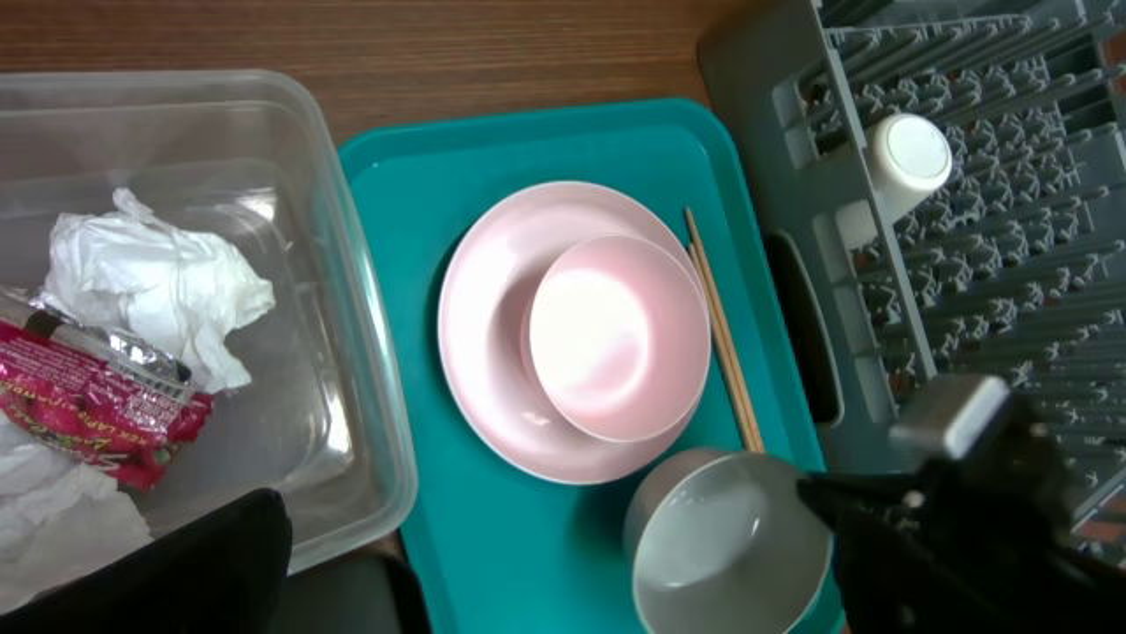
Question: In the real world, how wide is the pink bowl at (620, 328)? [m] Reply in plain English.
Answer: Edge to edge, the pink bowl at (620, 328) spans 0.113 meters.

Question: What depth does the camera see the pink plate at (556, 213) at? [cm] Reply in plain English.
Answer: The estimated depth of the pink plate at (556, 213) from the camera is 36.3 centimeters.

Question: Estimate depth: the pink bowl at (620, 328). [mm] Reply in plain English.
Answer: Measured from the camera, the pink bowl at (620, 328) is 378 millimeters away.

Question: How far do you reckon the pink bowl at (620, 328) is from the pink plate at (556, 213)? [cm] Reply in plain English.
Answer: From the pink bowl at (620, 328) to the pink plate at (556, 213) it is 8.5 centimeters.

